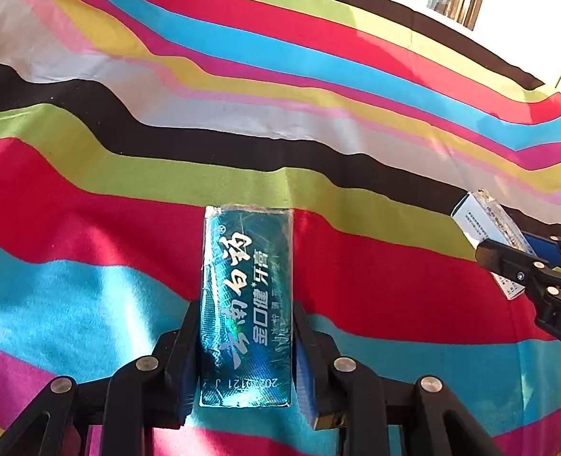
<question>The spot at column 17, row 203 or the striped cloth seen at column 67, row 196, farther from camera?
(A) the spot at column 17, row 203
(B) the striped cloth seen at column 67, row 196</question>
<answer>B</answer>
<question>Verify: the spot at column 41, row 328 has smaller depth from the camera than the spot at column 119, row 244.
(A) Yes
(B) No</question>
<answer>A</answer>
<question>Could you estimate how far the spot at column 304, row 12 is from the camera?
(A) 35.2 centimetres
(B) 135.7 centimetres
(C) 266.5 centimetres
(D) 69.1 centimetres</question>
<answer>A</answer>
<question>How far off is the spot at column 131, row 239 from whoever took this picture?
(A) 7.7 centimetres
(B) 15.1 centimetres</question>
<answer>B</answer>
<question>How far is the spot at column 28, row 297 from where the picture was taken?
(A) 7.6 centimetres
(B) 10.9 centimetres</question>
<answer>B</answer>
